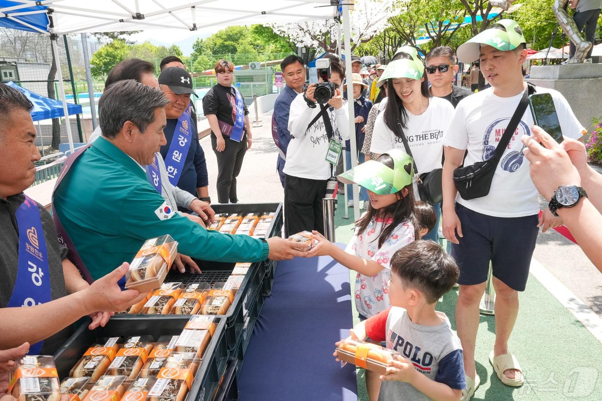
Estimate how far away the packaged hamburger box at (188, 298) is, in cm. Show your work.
Endpoints: (171, 312), (209, 284)
Actual size ≈ 21.0 cm
Apparent size = √((209 - 171)² + (312 - 284)²) = 47 px
Focal length ≈ 440 px
Depth = focal length · actual size / apparent size = 440 · 21.0 / 47 = 196.6 cm
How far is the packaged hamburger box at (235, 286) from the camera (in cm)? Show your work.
Endpoints: (242, 275), (233, 294)
Actual size ≈ 10.0 cm
Apparent size = √((242 - 233)² + (294 - 275)²) = 21 px
Depth = focal length · actual size / apparent size = 440 · 10.0 / 21 = 209.5 cm
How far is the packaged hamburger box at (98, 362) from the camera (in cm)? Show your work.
Endpoints: (69, 376), (121, 339)
Actual size ≈ 22.9 cm
Apparent size = √((121 - 69)² + (376 - 339)²) = 64 px
Depth = focal length · actual size / apparent size = 440 · 22.9 / 64 = 157.4 cm
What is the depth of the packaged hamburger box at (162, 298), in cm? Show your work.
Endpoints: (141, 312), (183, 284)
Actual size ≈ 22.2 cm
Apparent size = √((183 - 141)² + (312 - 284)²) = 50 px
Depth = focal length · actual size / apparent size = 440 · 22.2 / 50 = 195.4 cm
